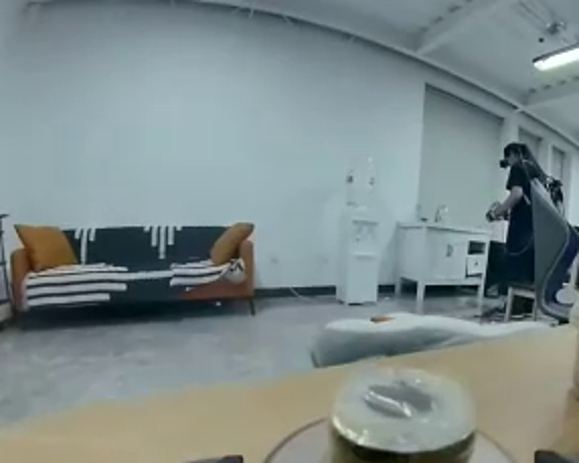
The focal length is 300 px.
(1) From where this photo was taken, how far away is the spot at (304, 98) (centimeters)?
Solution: 311.6 cm
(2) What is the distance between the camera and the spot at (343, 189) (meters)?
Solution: 3.191 m
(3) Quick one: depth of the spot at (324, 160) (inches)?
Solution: 124.3 in
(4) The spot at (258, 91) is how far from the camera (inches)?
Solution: 118.8 in
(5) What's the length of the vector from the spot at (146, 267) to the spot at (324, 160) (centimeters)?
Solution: 187.0 cm
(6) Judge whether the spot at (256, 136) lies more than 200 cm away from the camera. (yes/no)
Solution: yes
